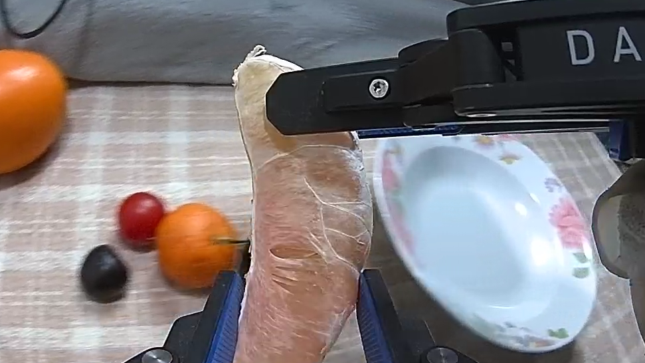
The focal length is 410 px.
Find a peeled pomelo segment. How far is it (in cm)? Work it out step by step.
Pixel: (313, 215)
Endpoints: (251, 225), (371, 227)
Size in the image = sqrt((371 - 251)**2 + (227 - 225)**2) = 120 px
True size ~ 3.6 cm
Distance = focal length * true size / size in the image = 410 * 3.6 / 120 = 12.3 cm
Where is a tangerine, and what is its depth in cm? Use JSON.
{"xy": [2, 107], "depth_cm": 15.5}
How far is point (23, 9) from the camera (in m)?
0.193
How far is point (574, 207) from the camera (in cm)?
26.3
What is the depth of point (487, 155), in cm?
28.7
